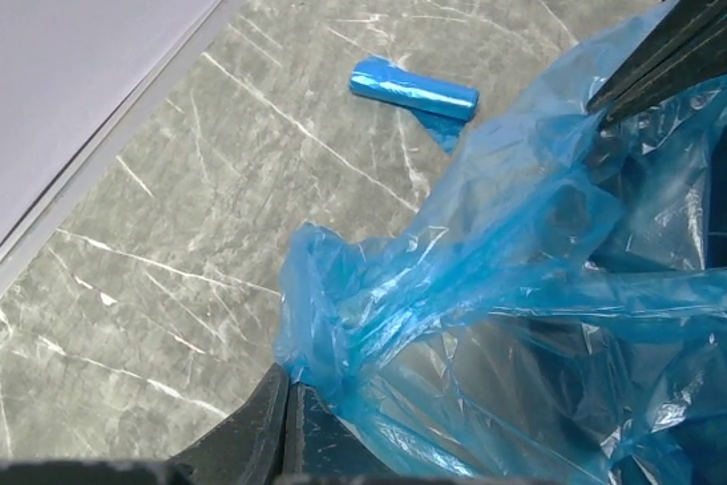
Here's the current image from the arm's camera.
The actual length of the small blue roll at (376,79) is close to 4.7 inches.
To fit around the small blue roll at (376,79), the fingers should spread 1.2 inches.
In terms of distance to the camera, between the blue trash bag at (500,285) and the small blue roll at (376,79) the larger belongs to the small blue roll.
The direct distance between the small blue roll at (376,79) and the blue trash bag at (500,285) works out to 15.8 inches.
